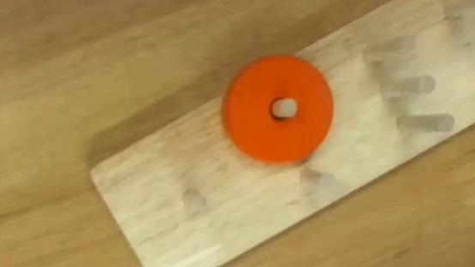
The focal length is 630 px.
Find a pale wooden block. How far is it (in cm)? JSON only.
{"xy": [183, 158], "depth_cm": 22.0}
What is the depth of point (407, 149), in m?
0.229
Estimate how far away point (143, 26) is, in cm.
22.3
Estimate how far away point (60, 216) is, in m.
0.230
